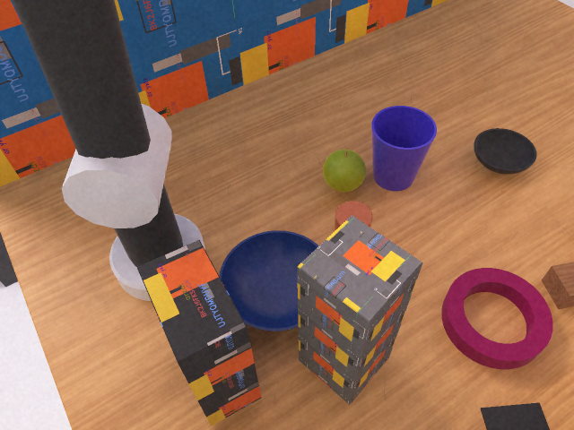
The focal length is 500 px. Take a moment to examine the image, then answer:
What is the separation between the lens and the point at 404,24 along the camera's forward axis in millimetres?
955

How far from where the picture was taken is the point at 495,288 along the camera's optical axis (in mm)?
590

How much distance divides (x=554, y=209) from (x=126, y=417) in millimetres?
595

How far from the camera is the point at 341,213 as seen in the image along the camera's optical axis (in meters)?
0.583

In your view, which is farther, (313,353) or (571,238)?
(571,238)

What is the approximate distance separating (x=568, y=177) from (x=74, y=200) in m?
0.646

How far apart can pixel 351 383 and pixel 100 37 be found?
14.54 inches

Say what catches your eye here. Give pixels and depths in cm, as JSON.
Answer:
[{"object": "box", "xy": [203, 330], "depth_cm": 39.0}, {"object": "cup", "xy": [404, 133], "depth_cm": 69.4}, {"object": "bowl", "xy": [504, 150], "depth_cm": 73.7}]

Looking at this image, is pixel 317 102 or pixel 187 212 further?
pixel 317 102

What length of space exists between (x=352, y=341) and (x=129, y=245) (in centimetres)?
27.9

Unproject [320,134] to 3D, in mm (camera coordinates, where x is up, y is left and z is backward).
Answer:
(125, -52, -774)

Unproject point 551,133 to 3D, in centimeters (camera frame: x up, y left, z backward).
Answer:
(12.4, -40.5, -76.2)

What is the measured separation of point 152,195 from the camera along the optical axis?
0.458 m

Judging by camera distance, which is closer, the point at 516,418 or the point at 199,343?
the point at 199,343

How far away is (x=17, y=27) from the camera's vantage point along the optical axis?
1.949ft

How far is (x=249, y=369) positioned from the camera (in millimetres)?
455

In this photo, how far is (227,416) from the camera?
1.687 feet

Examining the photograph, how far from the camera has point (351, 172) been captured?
66.0 centimetres
